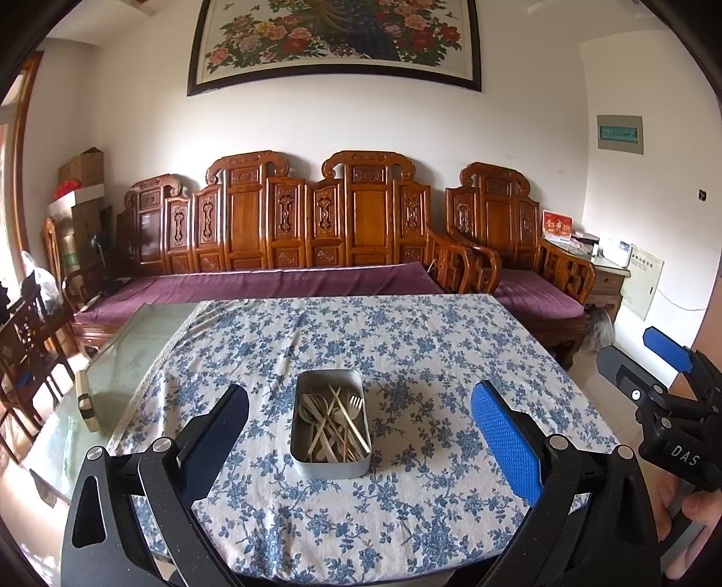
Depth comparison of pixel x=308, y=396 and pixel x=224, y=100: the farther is pixel x=224, y=100.
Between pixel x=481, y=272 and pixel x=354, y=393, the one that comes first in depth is pixel x=354, y=393.
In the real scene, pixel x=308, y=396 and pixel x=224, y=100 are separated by 169.2 cm, point to point.
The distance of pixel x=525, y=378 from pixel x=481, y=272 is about 68.5 cm.
